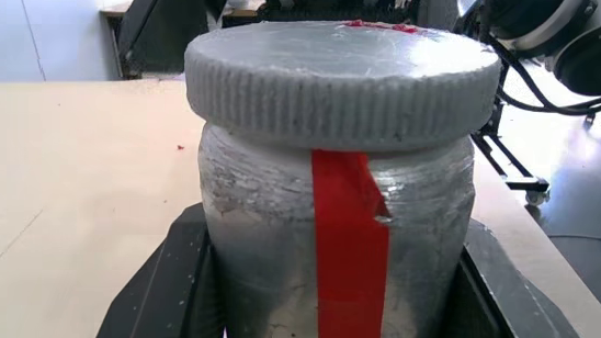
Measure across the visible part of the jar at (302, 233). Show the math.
Actual size ~ 4.0 cm
Edges: (210, 233), (465, 233)
Size in pixels = 465 - 210 = 255 px
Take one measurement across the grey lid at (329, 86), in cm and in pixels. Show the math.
Actual size ~ 4.4 cm
Edges: (188, 86), (496, 86)
Size in pixels = 496 - 188 = 308 px
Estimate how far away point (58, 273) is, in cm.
28.4
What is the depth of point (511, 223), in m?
0.32
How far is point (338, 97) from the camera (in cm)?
5.4
